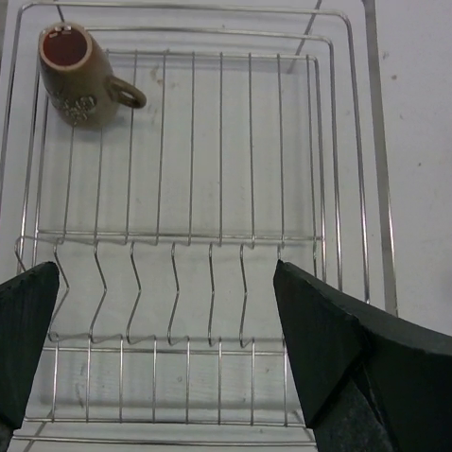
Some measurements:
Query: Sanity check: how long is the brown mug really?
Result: Best guess, 9.2 cm.
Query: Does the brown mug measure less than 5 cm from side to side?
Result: Nope.
